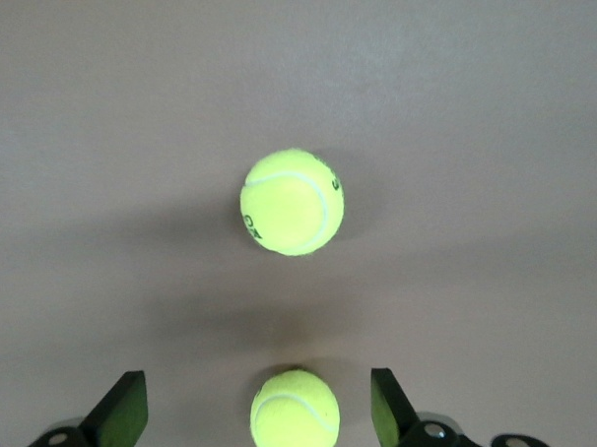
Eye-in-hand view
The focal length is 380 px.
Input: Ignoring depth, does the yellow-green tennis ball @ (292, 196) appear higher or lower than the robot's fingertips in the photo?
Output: Higher
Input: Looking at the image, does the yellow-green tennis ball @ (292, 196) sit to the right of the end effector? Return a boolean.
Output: True
